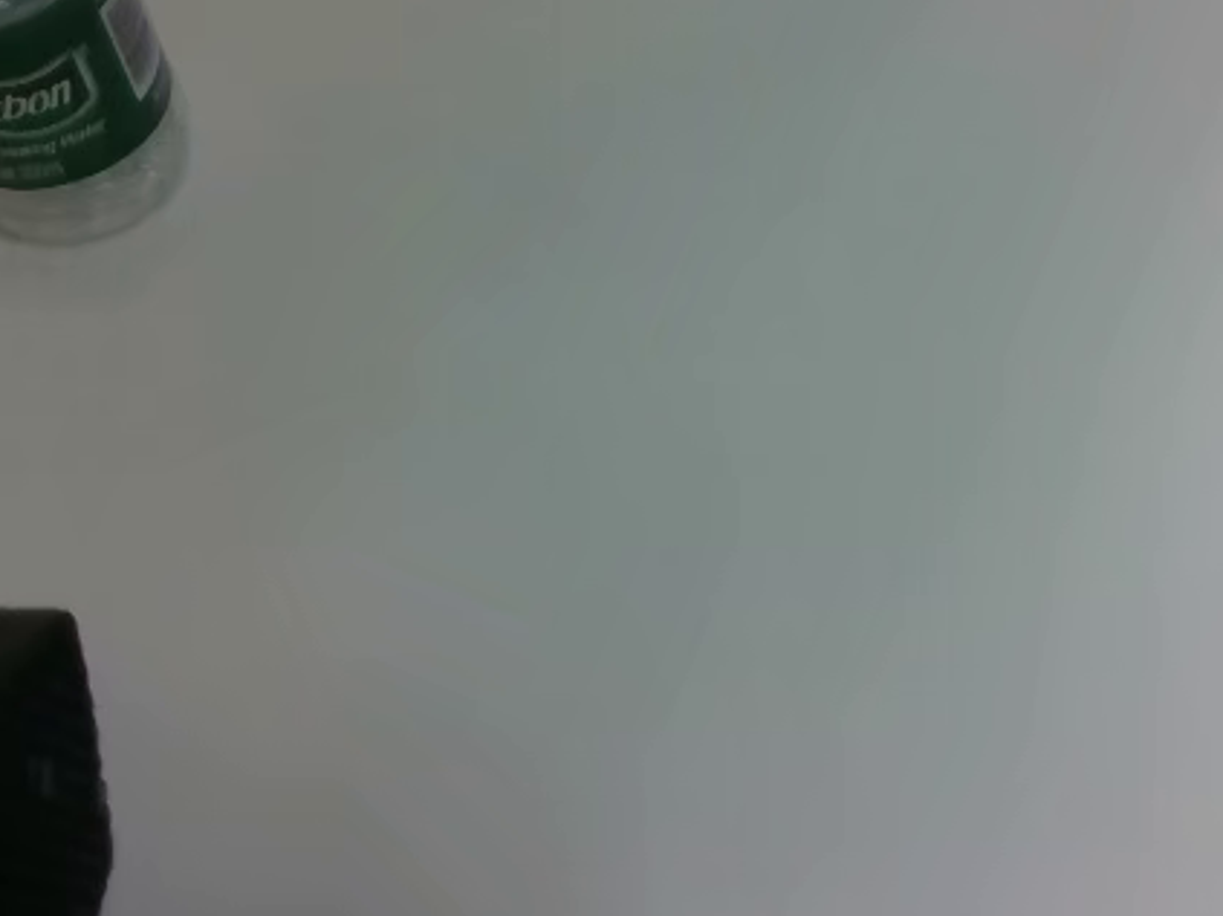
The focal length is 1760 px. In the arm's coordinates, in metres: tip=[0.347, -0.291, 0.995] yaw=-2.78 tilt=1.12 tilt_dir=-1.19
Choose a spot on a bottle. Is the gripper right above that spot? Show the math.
Bottle: at (1, 27)
Spot straight below the gripper: below the picture
Gap right in the picture ≈ -0.143 m
Gap up in the picture ≈ 0.227 m
Picture right, in the arm's axes = (cos(yaw), sin(yaw)) = (cos(-2.78), sin(-2.78)) = (-0.935, -0.354)
Picture up, in the arm's axes = (-sin(yaw), cos(yaw)) = (0.354, -0.935)
Move = gap right × picture right + gap up × picture up = -0.143 × (-0.935, -0.354) + 0.227 × (0.354, -0.935) = (0.214, -0.162) m
Goal = tip + move = (0.347, -0.291) + (0.214, -0.162) = (0.561, -0.453) m
Distance to move = √(0.214² + (-0.162)²) = 0.268 m
Lined up (within 0.02 m)? 0.268 ≥ 0.02, so no
